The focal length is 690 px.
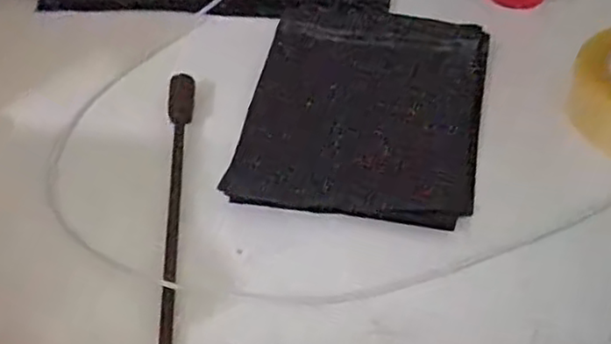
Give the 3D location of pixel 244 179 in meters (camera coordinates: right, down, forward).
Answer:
(-0.051, 0.007, 0.572)

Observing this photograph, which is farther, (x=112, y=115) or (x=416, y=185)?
(x=112, y=115)

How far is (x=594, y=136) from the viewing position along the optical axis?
638 millimetres

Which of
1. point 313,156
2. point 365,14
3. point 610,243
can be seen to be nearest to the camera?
point 610,243

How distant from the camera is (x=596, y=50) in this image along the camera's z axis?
626 millimetres

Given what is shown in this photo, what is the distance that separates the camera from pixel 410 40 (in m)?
0.672

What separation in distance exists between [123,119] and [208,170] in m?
0.108

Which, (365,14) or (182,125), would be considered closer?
(182,125)

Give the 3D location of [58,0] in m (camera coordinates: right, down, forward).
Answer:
(-0.274, -0.190, 0.767)

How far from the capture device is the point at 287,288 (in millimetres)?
513

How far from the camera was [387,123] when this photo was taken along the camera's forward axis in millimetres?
599

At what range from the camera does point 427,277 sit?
19.92 inches

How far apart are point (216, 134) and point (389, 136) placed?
15.3 cm

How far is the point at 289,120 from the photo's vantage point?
61.8cm

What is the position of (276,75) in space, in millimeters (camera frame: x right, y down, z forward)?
(-27, -91, 654)

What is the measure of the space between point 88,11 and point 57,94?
151 mm

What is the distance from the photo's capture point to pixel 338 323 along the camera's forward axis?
49.0 cm

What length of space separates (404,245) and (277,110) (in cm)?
18.3

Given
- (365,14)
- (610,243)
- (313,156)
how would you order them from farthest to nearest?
(365,14) → (313,156) → (610,243)

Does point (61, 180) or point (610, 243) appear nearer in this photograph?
point (610, 243)

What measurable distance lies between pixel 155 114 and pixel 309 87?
0.142 m

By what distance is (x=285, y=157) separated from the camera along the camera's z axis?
0.589m

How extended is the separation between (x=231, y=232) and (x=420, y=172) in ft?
0.525
